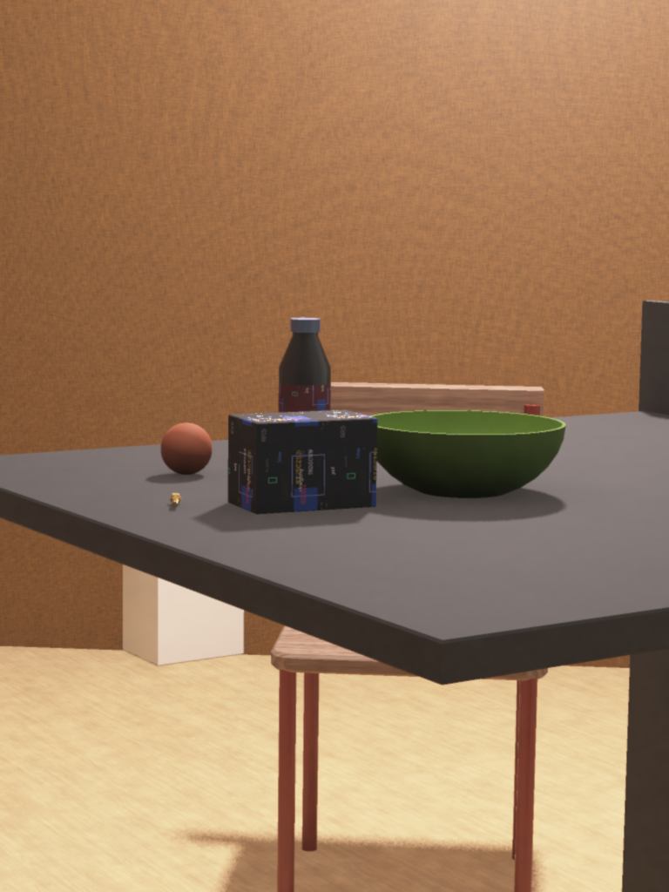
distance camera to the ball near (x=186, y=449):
1.88 meters
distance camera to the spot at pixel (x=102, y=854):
3.37 meters
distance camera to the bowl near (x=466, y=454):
1.72 meters
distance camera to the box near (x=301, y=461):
1.69 meters
